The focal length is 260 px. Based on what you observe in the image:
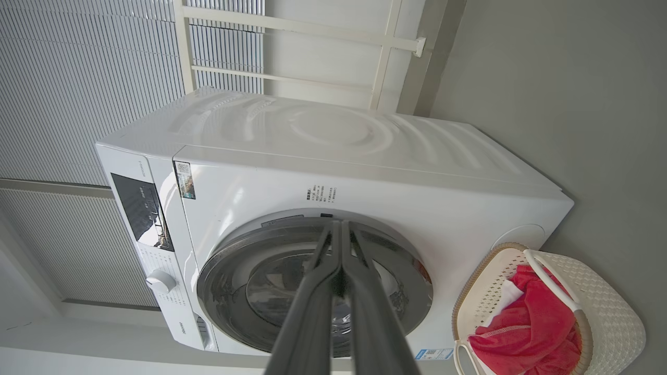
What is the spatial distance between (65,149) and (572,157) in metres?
2.155

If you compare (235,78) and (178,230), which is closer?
(178,230)

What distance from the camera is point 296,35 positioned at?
3.573ft

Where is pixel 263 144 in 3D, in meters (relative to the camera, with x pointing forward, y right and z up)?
(0.463, -0.121, 0.079)

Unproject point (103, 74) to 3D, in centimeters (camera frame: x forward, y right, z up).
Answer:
(118.0, -107.9, 54.3)

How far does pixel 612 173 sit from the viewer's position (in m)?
0.393

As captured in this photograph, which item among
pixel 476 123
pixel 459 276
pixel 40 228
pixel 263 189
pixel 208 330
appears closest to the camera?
pixel 263 189

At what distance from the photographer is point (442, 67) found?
101.0 cm

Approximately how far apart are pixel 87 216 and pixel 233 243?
1839 mm

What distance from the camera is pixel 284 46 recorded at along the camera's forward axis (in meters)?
1.111

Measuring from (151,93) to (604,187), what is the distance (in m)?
1.628

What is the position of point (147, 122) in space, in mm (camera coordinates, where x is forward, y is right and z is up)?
(495, -358, 129)

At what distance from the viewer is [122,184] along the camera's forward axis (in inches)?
17.01

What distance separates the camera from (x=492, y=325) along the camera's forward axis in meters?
0.439

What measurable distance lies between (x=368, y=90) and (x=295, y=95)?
1.142ft

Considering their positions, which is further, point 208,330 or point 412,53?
point 412,53

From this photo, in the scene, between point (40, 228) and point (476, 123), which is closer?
point (476, 123)

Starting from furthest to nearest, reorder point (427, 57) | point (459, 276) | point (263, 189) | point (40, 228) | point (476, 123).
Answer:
point (40, 228) → point (427, 57) → point (476, 123) → point (459, 276) → point (263, 189)

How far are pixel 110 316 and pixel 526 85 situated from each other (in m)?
2.940

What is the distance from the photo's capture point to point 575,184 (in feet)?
1.491

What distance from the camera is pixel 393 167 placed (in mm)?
439

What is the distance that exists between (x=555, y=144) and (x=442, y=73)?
2.087 feet

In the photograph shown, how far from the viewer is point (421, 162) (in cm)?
47.1
